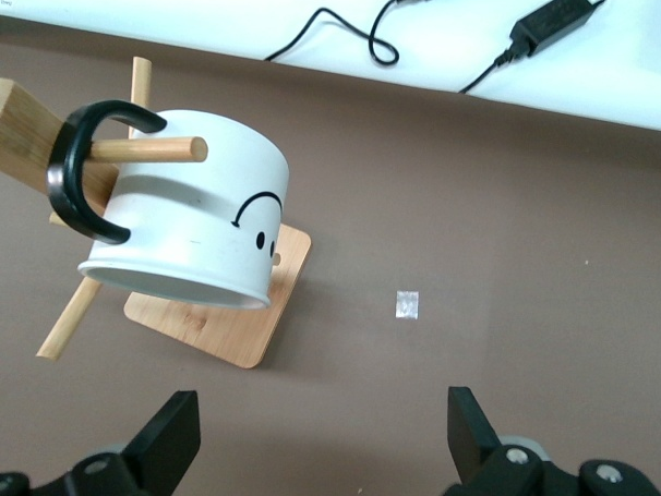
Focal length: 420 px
Query: On which side of the cup, right or left as the camera sees it, should a brace go so it doesn't tip when the gripper pushes it sideways?
Result: left
Query: If the image were cropped to keep only x >= width / 2, would the cup be cut out?
Result: yes
